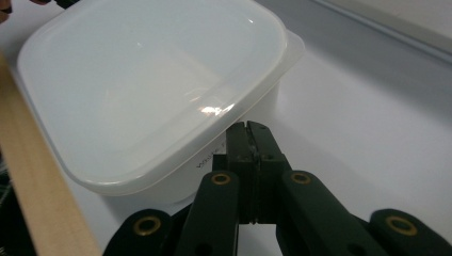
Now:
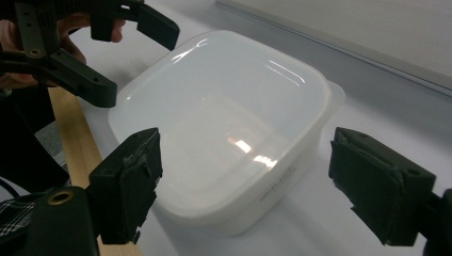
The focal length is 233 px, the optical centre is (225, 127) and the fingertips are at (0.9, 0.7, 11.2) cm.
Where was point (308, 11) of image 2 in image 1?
out of view
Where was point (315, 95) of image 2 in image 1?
[270, 43]
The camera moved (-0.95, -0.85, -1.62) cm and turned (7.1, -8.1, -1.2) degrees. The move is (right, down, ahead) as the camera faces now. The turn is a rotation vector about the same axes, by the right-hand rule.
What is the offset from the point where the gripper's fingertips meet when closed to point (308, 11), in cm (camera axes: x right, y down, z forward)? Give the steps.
In image 1: out of view, so can't triangulate
Depth: about 24.4 cm
Right of the camera: about 8.8 cm
Down from the camera: about -12.3 cm
Offset = (right, down, depth) - fingertips = (8.8, -12.3, 24.4) - (0.9, 0.7, 11.2) = (7.9, -13.0, 13.2) cm
Between the fingers? no
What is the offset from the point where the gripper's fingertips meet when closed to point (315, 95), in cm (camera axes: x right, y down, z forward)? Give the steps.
In image 1: (270, 43)
Lens distortion: small
Corrected for the turn = (270, 43) rotated by (-7.1, 8.1, 1.2) degrees = (305, 73)
Shift in y = 73 - 95 = -22 px
Pixels from centre = 73 - 127 = -54 px
Depth = (focal length * move down - pixels from centre * move ahead) / shift = (233 * (-0.85) - (-54) * (-1.62)) / (-22) = (-198.05 - 87.48) / (-22) = -285.53 / (-22) = 13.0 cm
Right of the camera = (x - centre x) * depth / focal length = (315 - 225) * 13.0 / 233 = 5.0 cm
Down from the camera = (y - centre y) * depth / focal length = (95 - 127) * 13.0 / 233 = -1.8 cm
Offset = (right, down, depth) - fingertips = (5.0, -1.8, 13.0) - (0.9, 0.7, 11.2) = (4.1, -2.5, 1.8) cm
Between the fingers? no
